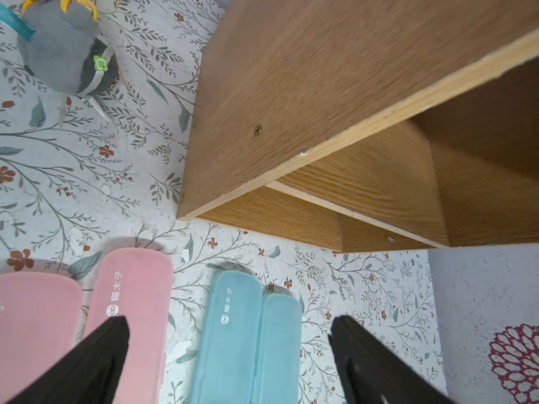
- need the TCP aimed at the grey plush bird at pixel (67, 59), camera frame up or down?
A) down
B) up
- B
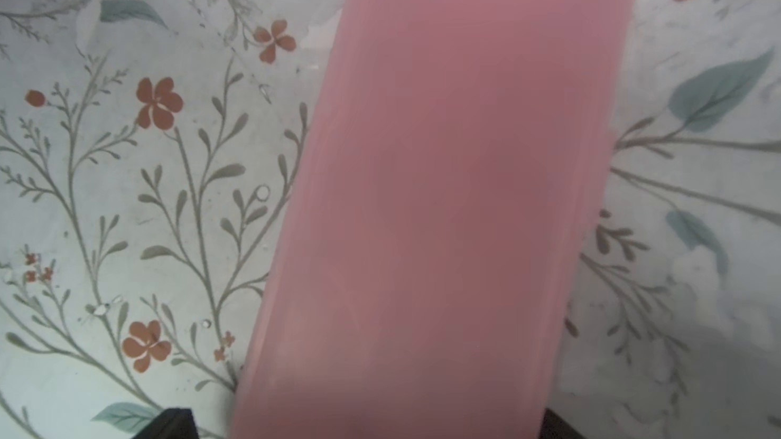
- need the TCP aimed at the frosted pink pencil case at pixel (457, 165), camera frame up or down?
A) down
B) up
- B
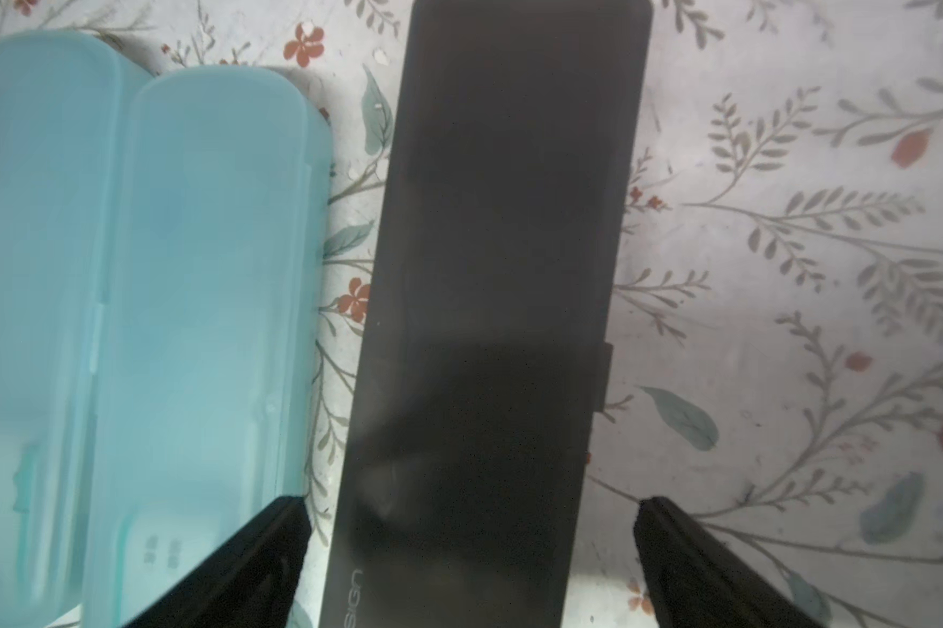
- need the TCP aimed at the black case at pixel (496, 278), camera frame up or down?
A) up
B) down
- A
